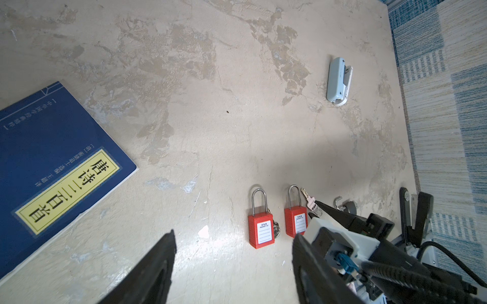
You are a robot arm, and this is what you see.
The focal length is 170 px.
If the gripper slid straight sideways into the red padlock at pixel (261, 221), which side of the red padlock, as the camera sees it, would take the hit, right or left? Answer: left
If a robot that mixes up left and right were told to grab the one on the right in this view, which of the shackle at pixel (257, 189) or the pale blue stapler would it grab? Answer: the shackle
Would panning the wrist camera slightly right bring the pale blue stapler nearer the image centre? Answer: yes
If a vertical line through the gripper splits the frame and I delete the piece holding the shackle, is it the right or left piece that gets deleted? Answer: right
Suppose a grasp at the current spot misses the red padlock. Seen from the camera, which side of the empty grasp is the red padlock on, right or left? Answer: right
